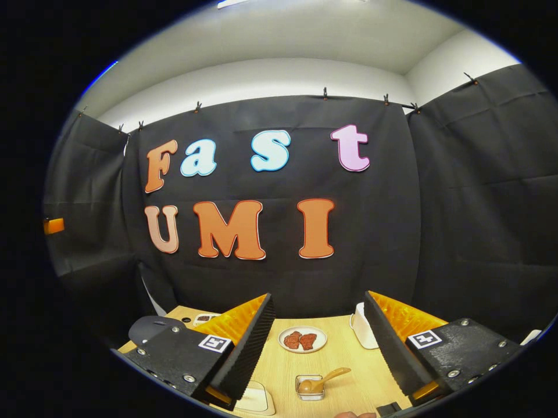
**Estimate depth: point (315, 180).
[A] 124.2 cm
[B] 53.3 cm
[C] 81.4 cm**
C

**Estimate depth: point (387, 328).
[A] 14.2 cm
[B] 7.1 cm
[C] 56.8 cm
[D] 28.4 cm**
B

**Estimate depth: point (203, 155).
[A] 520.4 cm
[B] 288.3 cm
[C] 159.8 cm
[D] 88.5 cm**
D

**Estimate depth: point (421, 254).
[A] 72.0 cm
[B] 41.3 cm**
A

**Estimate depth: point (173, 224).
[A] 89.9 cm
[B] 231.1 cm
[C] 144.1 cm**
A

